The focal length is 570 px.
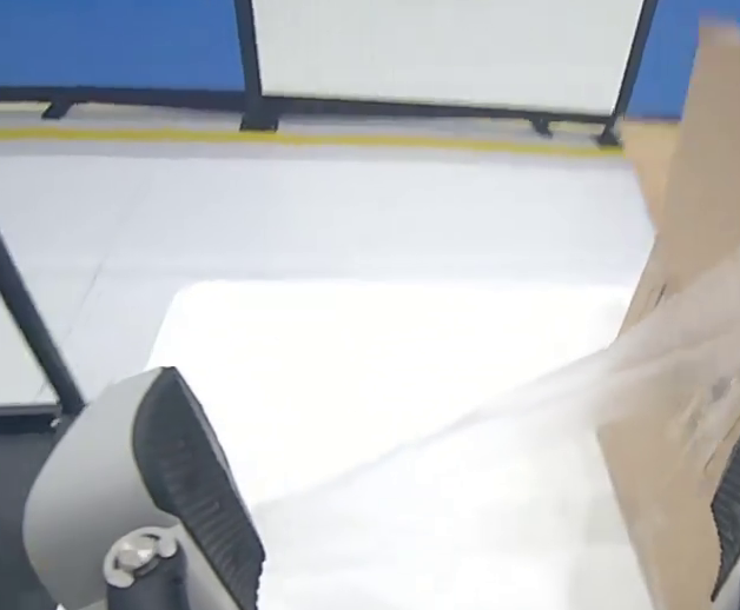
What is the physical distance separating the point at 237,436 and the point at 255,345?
98mm

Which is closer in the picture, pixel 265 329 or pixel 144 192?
pixel 265 329

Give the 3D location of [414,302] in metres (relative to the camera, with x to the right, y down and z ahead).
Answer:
(0.043, -0.003, 0.540)

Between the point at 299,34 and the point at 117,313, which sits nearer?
the point at 117,313

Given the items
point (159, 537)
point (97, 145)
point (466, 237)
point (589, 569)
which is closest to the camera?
point (159, 537)

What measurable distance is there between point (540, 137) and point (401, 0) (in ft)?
2.56

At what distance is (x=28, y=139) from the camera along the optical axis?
2263mm

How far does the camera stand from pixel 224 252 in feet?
5.74

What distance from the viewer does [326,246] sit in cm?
178.8

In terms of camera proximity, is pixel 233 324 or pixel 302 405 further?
pixel 233 324

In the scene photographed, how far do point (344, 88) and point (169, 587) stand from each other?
8.131 ft

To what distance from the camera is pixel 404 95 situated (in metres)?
2.41

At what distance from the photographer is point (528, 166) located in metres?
2.27

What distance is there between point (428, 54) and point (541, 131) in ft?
2.01

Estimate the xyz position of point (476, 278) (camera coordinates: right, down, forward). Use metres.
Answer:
(0.318, -0.081, 1.679)

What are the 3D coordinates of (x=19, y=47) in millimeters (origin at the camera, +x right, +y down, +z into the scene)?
(-1219, -891, 2259)

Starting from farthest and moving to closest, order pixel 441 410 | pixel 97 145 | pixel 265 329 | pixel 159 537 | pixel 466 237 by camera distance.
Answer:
1. pixel 97 145
2. pixel 466 237
3. pixel 265 329
4. pixel 441 410
5. pixel 159 537

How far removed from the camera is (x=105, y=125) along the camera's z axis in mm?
2375

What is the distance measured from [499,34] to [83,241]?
164.7 centimetres

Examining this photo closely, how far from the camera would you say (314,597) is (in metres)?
0.32

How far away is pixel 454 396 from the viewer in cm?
44.3

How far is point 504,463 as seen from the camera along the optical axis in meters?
0.39

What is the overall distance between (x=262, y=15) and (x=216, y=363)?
6.799 feet
